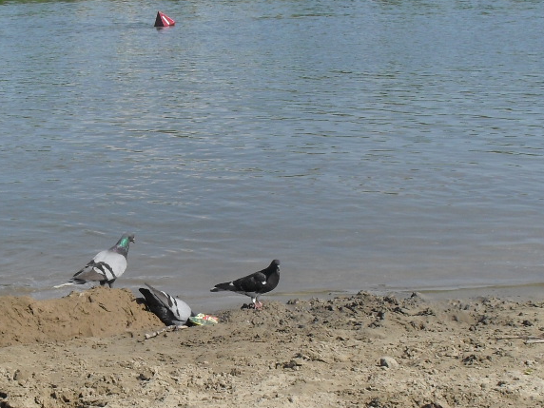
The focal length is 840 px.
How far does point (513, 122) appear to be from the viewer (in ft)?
51.3

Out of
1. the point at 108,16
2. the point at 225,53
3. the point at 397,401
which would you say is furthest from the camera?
the point at 108,16

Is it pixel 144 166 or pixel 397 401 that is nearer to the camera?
pixel 397 401

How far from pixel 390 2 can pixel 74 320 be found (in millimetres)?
38853

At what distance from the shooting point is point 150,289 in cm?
704

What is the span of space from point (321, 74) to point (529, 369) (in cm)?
1693

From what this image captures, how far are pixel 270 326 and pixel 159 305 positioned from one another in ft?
3.32

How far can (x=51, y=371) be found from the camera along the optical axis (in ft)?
17.3

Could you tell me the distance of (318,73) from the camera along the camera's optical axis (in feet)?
71.7

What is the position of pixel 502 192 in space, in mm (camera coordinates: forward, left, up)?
(11416, -3017, 135)

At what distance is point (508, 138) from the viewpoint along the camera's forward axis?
14441 millimetres

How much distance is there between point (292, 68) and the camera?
22.6 meters

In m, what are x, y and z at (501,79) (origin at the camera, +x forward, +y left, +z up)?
(20.10, -5.23, 2.83)

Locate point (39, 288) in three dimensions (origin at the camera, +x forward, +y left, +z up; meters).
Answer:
(8.44, 2.39, -0.87)

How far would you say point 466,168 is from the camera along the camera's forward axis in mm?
12612

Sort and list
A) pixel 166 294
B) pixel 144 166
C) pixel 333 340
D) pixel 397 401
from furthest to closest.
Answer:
pixel 144 166 → pixel 166 294 → pixel 333 340 → pixel 397 401

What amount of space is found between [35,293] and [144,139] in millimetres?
6879

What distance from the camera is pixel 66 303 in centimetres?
698

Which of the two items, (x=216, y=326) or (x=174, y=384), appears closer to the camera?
(x=174, y=384)

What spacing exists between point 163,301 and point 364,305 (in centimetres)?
173

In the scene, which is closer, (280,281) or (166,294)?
(166,294)

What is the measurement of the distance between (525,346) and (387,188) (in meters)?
6.13

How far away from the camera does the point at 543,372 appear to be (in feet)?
17.2
